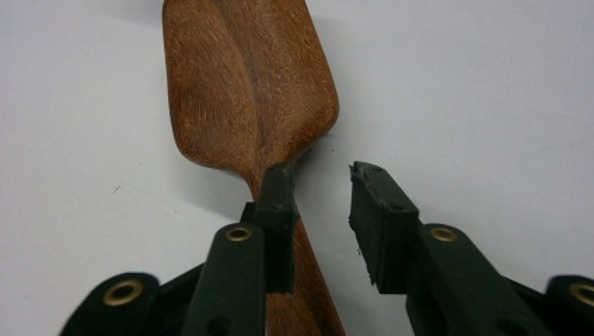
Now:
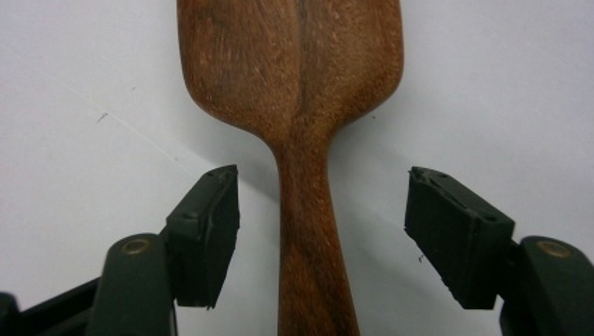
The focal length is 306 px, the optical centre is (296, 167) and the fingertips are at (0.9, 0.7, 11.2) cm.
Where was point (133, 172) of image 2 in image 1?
[141, 228]
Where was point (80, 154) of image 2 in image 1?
[98, 221]
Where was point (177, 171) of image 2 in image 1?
[177, 221]
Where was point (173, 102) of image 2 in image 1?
[171, 169]
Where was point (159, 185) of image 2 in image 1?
[162, 235]
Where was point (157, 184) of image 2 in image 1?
[160, 234]
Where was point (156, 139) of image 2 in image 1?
[158, 198]
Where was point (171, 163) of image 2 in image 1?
[172, 215]
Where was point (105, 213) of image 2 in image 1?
[117, 265]
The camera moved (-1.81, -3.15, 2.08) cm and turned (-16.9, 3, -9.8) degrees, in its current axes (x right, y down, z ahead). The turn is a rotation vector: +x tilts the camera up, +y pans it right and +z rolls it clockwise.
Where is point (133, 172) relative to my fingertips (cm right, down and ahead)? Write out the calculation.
Match in image 1: (141, 228)
Lens distortion: small
With the camera's turn undone = (141, 228) rotated by (16.9, -3, 9.8) degrees = (120, 108)
Parallax in y = 108 - 172 = -64 px
Pixels from centre = 108 - 167 = -59 px
Depth = (focal length * move down - pixels from centre * move ahead) / parallax = (306 * (-3.15) - (-59) * 2.08) / (-64) = (-963.9 - (-122.72)) / (-64) = -841.18 / (-64) = 13.1 cm
Right of the camera = (x - centre x) * depth / focal length = (133 - 296) * 13.1 / 306 = -7.0 cm
Down from the camera = (y - centre y) * depth / focal length = (172 - 167) * 13.1 / 306 = 0.2 cm
Offset = (right, down, depth) - fingertips = (-7.0, 0.2, 13.1) - (0.9, 0.7, 11.2) = (-7.9, -0.5, 1.9) cm
Is that point where the fingertips would close? no
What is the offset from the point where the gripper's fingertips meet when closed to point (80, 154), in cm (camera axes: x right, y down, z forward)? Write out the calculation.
Match in image 1: (98, 221)
Lens distortion: small
With the camera's turn undone = (98, 221) rotated by (16.9, -3, 9.8) degrees = (74, 93)
Parallax in y = 93 - 154 = -61 px
Pixels from centre = 93 - 167 = -74 px
Depth = (focal length * move down - pixels from centre * move ahead) / parallax = (306 * (-3.15) - (-74) * 2.08) / (-61) = (-963.9 - (-153.92)) / (-61) = -809.98 / (-61) = 13.3 cm
Right of the camera = (x - centre x) * depth / focal length = (80 - 296) * 13.3 / 306 = -9.4 cm
Down from the camera = (y - centre y) * depth / focal length = (154 - 167) * 13.3 / 306 = -0.6 cm
Offset = (right, down, depth) - fingertips = (-9.4, -0.6, 13.3) - (0.9, 0.7, 11.2) = (-10.3, -1.3, 2.1) cm
Is that point where the fingertips would close? no
